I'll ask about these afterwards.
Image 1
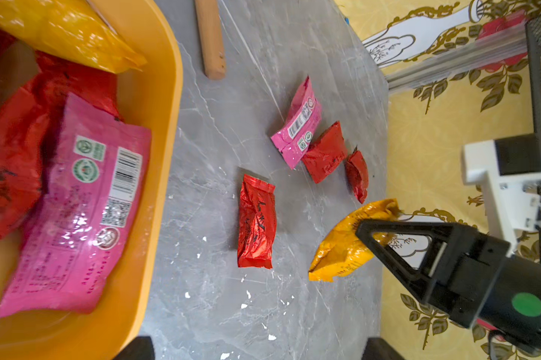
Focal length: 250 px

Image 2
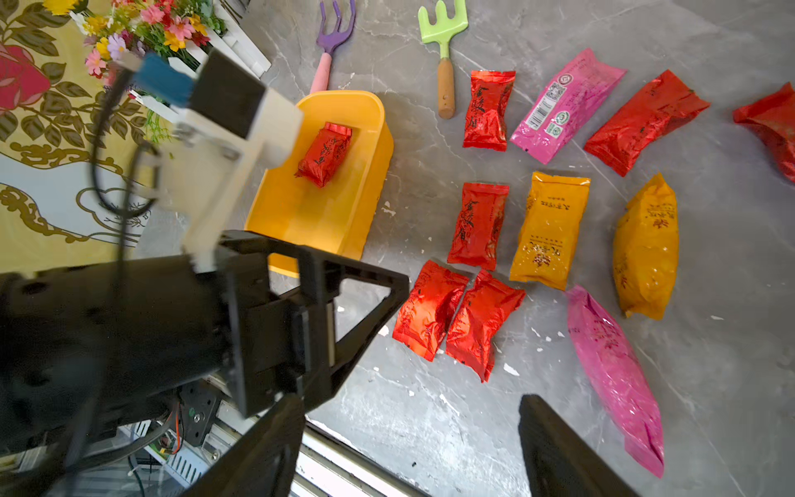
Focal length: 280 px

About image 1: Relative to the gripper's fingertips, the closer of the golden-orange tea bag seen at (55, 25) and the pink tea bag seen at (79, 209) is the pink tea bag.
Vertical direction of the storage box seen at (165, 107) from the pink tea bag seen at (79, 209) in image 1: up
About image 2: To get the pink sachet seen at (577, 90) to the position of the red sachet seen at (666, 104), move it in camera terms 6.9 centimeters to the right, 2.8 centimeters down and 3.0 centimeters back.
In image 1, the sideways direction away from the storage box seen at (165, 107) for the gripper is right.
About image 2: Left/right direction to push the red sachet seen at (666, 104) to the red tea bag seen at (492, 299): left.
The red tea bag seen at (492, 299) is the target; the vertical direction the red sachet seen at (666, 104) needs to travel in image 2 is down.
